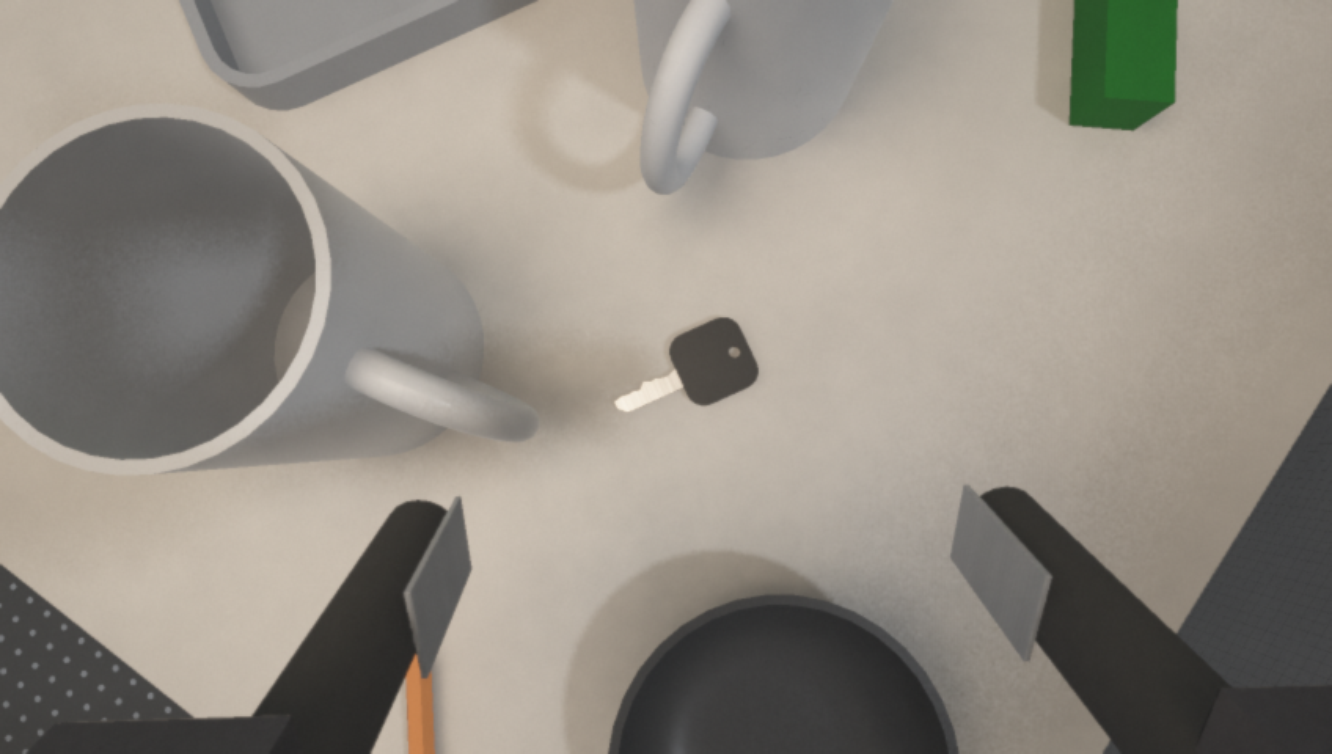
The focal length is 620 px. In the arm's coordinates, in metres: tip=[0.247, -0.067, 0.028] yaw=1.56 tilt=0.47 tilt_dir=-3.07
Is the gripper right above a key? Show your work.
Key: at (702, 366)
Spot straight below the gripper: (697, 481)
Offset right in the picture ≈ 0.004 m
Offset up in the picture ≈ 0.039 m
Picture right, in the arm's axes = (cos(yaw), sin(yaw)) = (cos(1.56), sin(1.56)) = (0.011, 1.000)
Picture up, in the arm's axes = (-sin(yaw), cos(yaw)) = (-1.000, 0.011)
Move = offset right × picture right + offset up × picture up = 0.004 × (0.011, 1.000) + 0.039 × (-1.000, 0.011) = (-0.039, 0.004) m
Goal = tip + move = (0.247, -0.067) + (-0.039, 0.004) = (0.208, -0.063) m
Distance to move = √((-0.039)² + 0.004²) = 0.039 m
Lined up (within 0.02 m)? 0.039 ≥ 0.02, so no
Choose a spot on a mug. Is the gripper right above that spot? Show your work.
Mug: at (745, 77)
Spot straight below the gripper: (697, 481)
Offset right in the picture ≈ 0.016 m
Offset up in the picture ≈ 0.115 m
Picture right, in the arm's axes = (cos(yaw), sin(yaw)) = (cos(1.56), sin(1.56)) = (0.011, 1.000)
Picture up, in the arm's axes = (-sin(yaw), cos(yaw)) = (-1.000, 0.011)
Move = offset right × picture right + offset up × picture up = 0.016 × (0.011, 1.000) + 0.115 × (-1.000, 0.011) = (-0.115, 0.017) m
Goal = tip + move = (0.247, -0.067) + (-0.115, 0.017) = (0.132, -0.050) m
Distance to move = √((-0.115)² + 0.017²) = 0.116 m
Lined up (within 0.02 m)? 0.116 ≥ 0.02, so no
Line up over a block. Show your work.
Block: at (1122, 62)
Spot straight below the gripper: (697, 481)
Offset right in the picture ≈ 0.144 m
Offset up in the picture ≈ 0.136 m
Picture right, in the arm's axes = (cos(yaw), sin(yaw)) = (cos(1.56), sin(1.56)) = (0.011, 1.000)
Picture up, in the arm's axes = (-sin(yaw), cos(yaw)) = (-1.000, 0.011)
Move = offset right × picture right + offset up × picture up = 0.144 × (0.011, 1.000) + 0.136 × (-1.000, 0.011) = (-0.134, 0.145) m
Goal = tip + move = (0.247, -0.067) + (-0.134, 0.145) = (0.113, 0.078) m
Distance to move = √((-0.134)² + 0.145²) = 0.197 m
Already lined up (within 0.02 m)? 0.197 ≥ 0.02, so no
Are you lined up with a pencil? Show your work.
Pencil: at (420, 710)
Spot straight below the gripper: (697, 481)
Offset right in the picture ≈ -0.092 m
Offset up in the picture ≈ -0.071 m
Picture right, in the arm's axes = (cos(yaw), sin(yaw)) = (cos(1.56), sin(1.56)) = (0.011, 1.000)
Picture up, in the arm's axes = (-sin(yaw), cos(yaw)) = (-1.000, 0.011)
Move = offset right × picture right + offset up × picture up = -0.092 × (0.011, 1.000) + (-0.071) × (-1.000, 0.011) = (0.070, -0.093) m
Goal = tip + move = (0.247, -0.067) + (0.070, -0.093) = (0.317, -0.160) m
Distance to move = √(0.070² + (-0.093)²) = 0.116 m
Lined up (within 0.02 m)? 0.116 ≥ 0.02, so no
